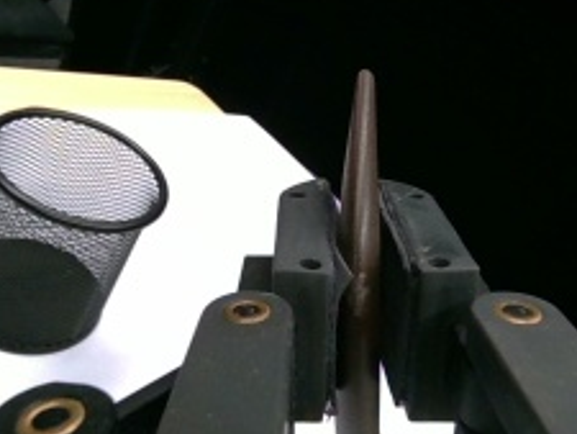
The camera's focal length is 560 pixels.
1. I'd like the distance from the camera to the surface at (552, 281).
Approximately 1114 millimetres.
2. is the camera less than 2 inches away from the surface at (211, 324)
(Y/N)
N.
